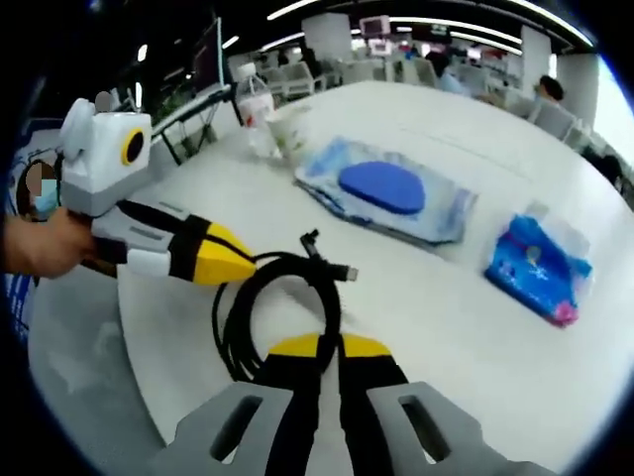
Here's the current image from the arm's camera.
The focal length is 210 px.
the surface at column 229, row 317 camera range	14.7 cm
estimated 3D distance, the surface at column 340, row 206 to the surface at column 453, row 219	11.7 cm
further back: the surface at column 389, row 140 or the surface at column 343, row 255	the surface at column 389, row 140
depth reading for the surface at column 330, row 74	264.9 cm
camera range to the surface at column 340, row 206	22.2 cm
